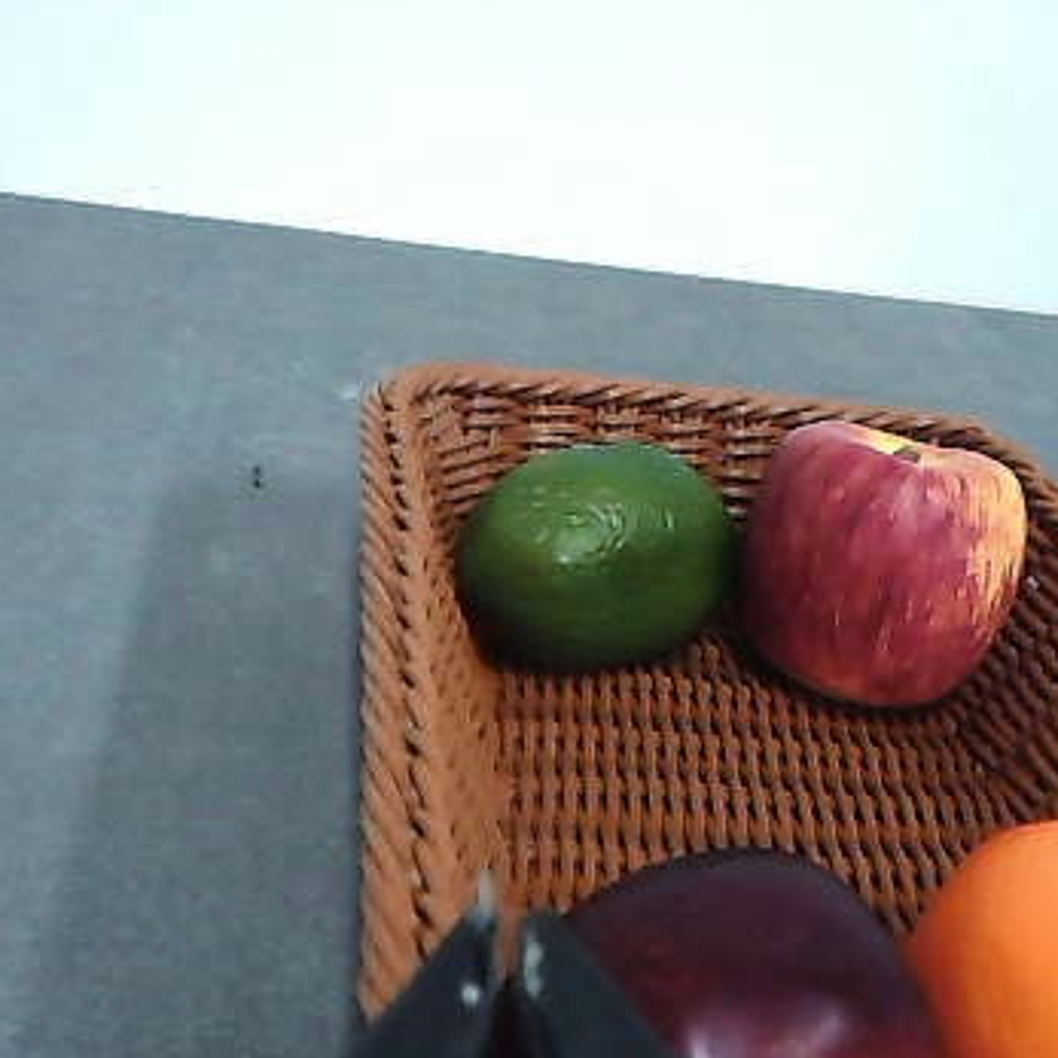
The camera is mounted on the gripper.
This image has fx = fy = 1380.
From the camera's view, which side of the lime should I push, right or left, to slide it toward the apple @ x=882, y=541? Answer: left
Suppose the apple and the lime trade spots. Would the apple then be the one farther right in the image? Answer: no
